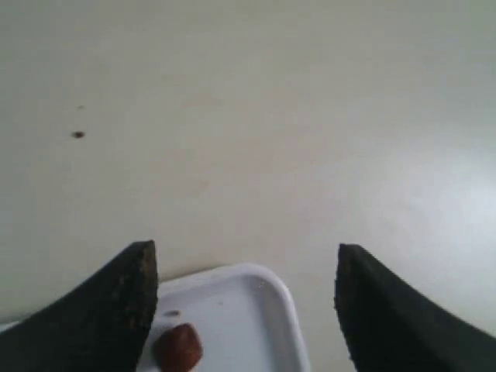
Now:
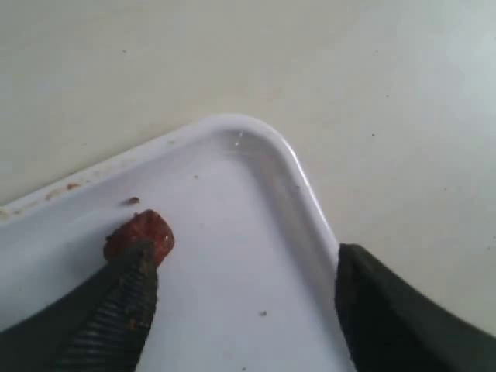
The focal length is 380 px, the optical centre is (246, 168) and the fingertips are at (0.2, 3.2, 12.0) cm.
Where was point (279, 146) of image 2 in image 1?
[282, 293]
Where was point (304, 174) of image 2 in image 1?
[296, 316]
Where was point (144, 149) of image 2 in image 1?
[196, 277]
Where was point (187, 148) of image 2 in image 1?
[222, 281]
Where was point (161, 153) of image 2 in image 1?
[206, 283]
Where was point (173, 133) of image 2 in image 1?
[217, 270]
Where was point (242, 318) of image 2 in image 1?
out of view
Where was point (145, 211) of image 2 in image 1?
[186, 324]
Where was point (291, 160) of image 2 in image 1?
[289, 305]
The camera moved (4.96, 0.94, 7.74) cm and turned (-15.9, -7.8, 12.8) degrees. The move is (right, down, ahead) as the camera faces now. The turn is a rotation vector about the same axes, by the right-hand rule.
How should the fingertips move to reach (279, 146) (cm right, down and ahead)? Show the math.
Match in image 1: (282, 293)
Lens distortion: small
Corrected for the turn = (282, 293) rotated by (15.9, 7.8, -12.8) degrees = (347, 169)
Shift in x = 347 - 279 = 68 px
Pixels from centre = 347 - 246 = 101 px
Depth = (focal length × move right - pixels from centre × move ahead) / shift = (380 × 4.96 - 101 × 7.74) / 68 = (1884.8 - 781.74) / 68 = 1103.06 / 68 = 16.2 cm
Right of the camera = (x - centre x) × depth / focal length = (279 - 246) × 16.2 / 380 = 1.4 cm
Down from the camera = (y - centre y) × depth / focal length = (146 - 168) × 16.2 / 380 = -0.9 cm
Offset = (right, down, depth) - fingertips = (1.4, -0.9, 16.2) - (0.2, 3.2, 12.0) = (1.2, -4.1, 4.2) cm
Is that point where the fingertips would close? no
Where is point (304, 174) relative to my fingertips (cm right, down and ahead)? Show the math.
Match in image 1: (296, 316)
Lens distortion: small
Corrected for the turn = (296, 316) rotated by (15.9, 7.8, -12.8) degrees = (365, 188)
Shift in x = 365 - 304 = 61 px
Pixels from centre = 365 - 246 = 119 px
Depth = (focal length × move right - pixels from centre × move ahead) / shift = (380 × 4.96 - 119 × 7.74) / 61 = (1884.8 - 921.06) / 61 = 963.74 / 61 = 15.8 cm
Right of the camera = (x - centre x) × depth / focal length = (304 - 246) × 15.8 / 380 = 2.4 cm
Down from the camera = (y - centre y) × depth / focal length = (174 - 168) × 15.8 / 380 = 0.2 cm
Offset = (right, down, depth) - fingertips = (2.4, 0.2, 15.8) - (0.2, 3.2, 12.0) = (2.2, -3.0, 3.8) cm
Is that point where the fingertips would close? no
